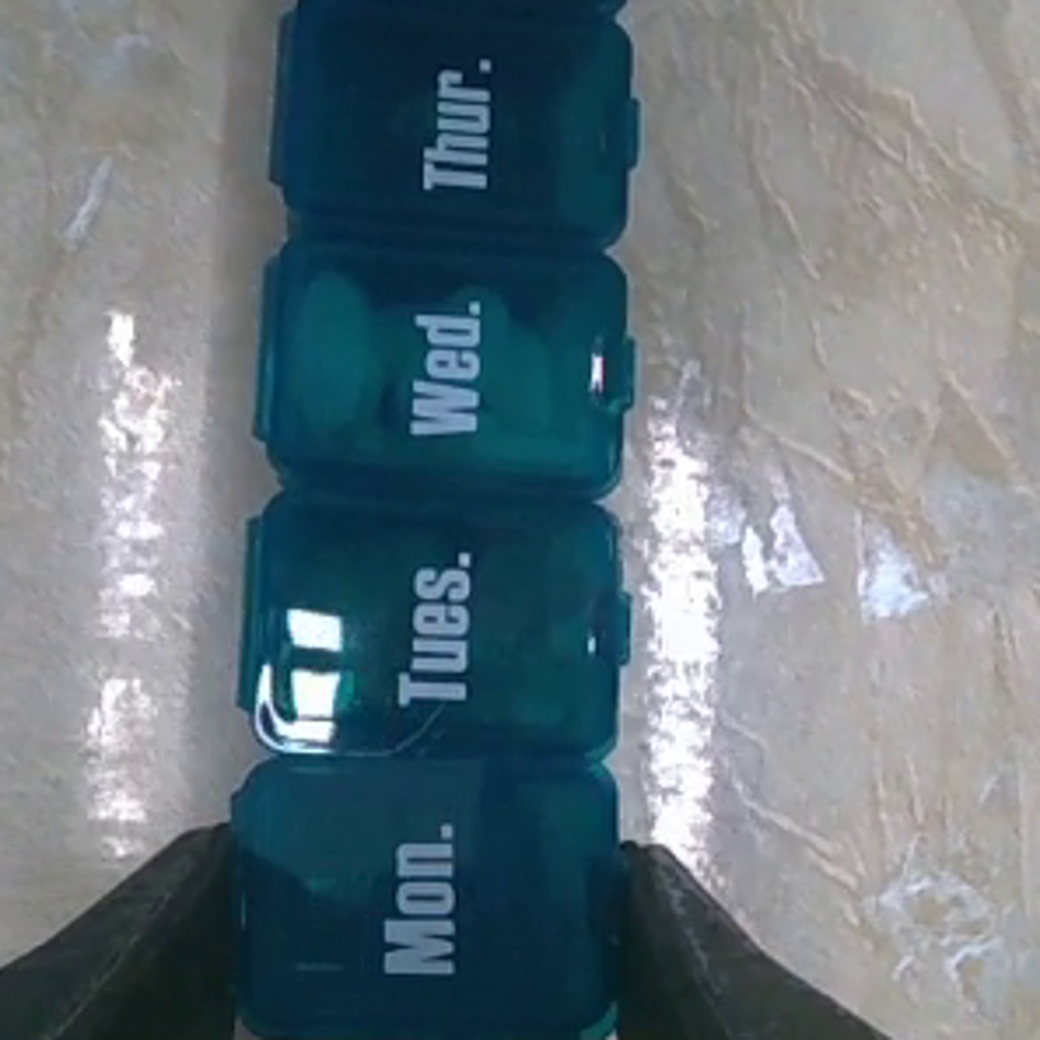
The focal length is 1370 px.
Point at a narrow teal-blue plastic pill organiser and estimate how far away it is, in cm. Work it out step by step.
Position in the image: (435, 586)
Opposite edges: (258, 413), (622, 424)
Apparent span = √((622 - 258)² + (424 - 413)²) = 364 px
Real span ≈ 4.0 cm
Distance = focal length × real span / apparent span = 1370 × 4.0 / 364 = 15.1 cm
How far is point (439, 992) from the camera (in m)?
0.144
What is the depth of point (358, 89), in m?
0.154
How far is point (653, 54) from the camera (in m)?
0.181
